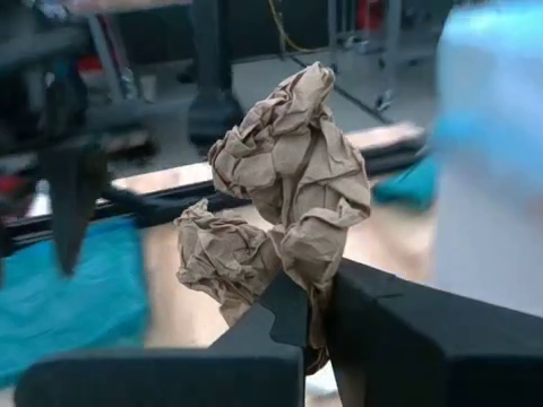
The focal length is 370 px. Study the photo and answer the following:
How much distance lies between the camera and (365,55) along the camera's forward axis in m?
4.259

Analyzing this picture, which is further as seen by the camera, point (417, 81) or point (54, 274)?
point (417, 81)

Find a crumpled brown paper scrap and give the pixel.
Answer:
(283, 222)

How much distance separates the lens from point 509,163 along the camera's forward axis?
0.204 m

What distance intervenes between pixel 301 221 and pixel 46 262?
49.8 cm

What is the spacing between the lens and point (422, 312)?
0.061m

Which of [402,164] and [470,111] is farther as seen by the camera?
[402,164]

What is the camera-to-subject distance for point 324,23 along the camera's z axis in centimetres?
442.1

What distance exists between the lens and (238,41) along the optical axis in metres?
4.494

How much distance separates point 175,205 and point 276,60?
4492 millimetres

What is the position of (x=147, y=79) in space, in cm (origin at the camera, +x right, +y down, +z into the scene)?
(-105.5, -105.4, 311.0)

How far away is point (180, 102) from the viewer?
2627 mm

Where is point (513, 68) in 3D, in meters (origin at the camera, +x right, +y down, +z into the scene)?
(0.122, -0.069, 0.184)

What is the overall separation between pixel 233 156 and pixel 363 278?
0.051 metres

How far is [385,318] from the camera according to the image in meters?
0.063

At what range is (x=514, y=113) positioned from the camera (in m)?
0.189

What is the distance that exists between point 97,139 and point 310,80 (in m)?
0.174

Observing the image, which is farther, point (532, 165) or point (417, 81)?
point (417, 81)
